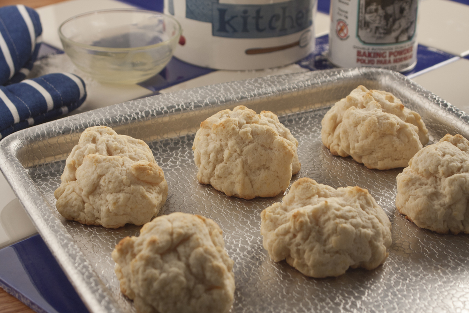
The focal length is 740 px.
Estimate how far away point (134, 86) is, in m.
0.633
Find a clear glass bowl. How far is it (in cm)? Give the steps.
Position in the image: (120, 43)
Endpoints: (62, 43), (177, 43)
Span in pixels = 177 - 62 = 115 px
Physical span ≈ 10.1 cm
Distance = focal length × physical span / span in pixels = 740 × 10.1 / 115 = 65.0 cm
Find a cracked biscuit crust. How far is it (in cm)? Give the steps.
Position in the image: (326, 229)
Endpoints: (260, 224), (390, 235)
Span in pixels = √((390 - 260)² + (235 - 224)²) = 130 px
Physical span ≈ 8.0 cm
Distance = focal length × physical span / span in pixels = 740 × 8.0 / 130 = 45.5 cm
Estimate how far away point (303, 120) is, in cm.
57.9
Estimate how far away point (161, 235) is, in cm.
42.5
